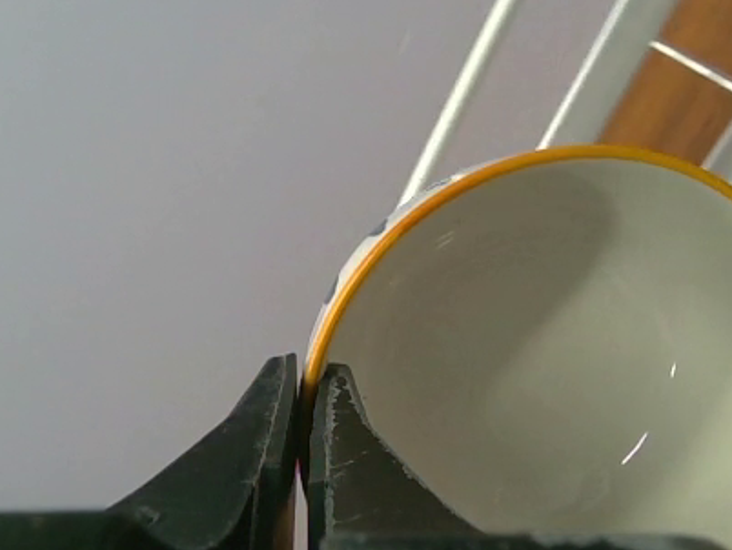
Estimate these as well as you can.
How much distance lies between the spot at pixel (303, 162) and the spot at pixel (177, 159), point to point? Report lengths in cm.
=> 6.5
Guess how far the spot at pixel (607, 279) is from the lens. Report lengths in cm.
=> 16.3
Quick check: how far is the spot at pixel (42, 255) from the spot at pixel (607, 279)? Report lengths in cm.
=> 31.2
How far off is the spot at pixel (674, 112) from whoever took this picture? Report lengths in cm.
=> 31.0
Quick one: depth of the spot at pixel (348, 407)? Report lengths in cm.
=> 11.5
